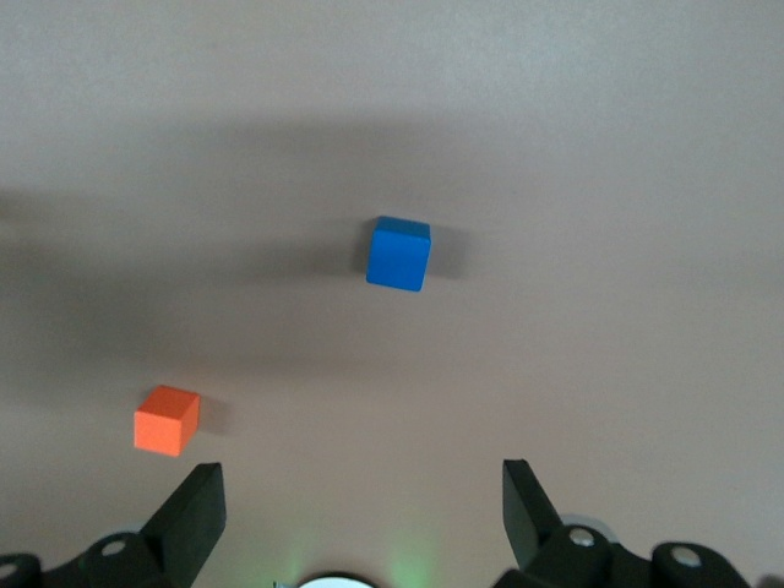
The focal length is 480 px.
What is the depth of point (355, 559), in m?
0.628
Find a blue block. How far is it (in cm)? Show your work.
Location: (401, 241)
Edge pixels: (393, 287), (405, 221)
Span in pixels = sqrt((405 - 393)^2 + (287 - 221)^2) = 67 px
True span: about 6.0 cm
Depth = focal length * true span / span in pixels = 480 * 6.0 / 67 = 43.0 cm
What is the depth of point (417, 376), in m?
0.508
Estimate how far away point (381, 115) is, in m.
0.406
